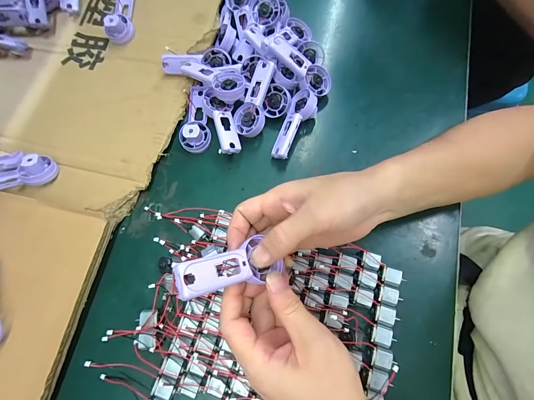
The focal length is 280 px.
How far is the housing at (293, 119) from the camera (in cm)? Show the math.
Endpoints: (310, 90), (283, 159)
Actual size ≈ 9.2 cm
Size in the image = √((310 - 283)² + (159 - 90)²) = 74 px
Depth = focal length × actual size / size in the image = 280 × 9.2 / 74 = 34.8 cm
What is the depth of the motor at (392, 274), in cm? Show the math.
Endpoints: (379, 271), (402, 279)
Actual size ≈ 2.6 cm
Size in the image = √((402 - 379)² + (279 - 271)²) = 24 px
Depth = focal length × actual size / size in the image = 280 × 2.6 / 24 = 30.3 cm
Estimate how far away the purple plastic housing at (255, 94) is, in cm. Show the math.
Endpoints: (262, 59), (247, 137)
Actual size ≈ 9.9 cm
Size in the image = √((262 - 247)² + (137 - 59)²) = 79 px
Depth = focal length × actual size / size in the image = 280 × 9.9 / 79 = 35.1 cm
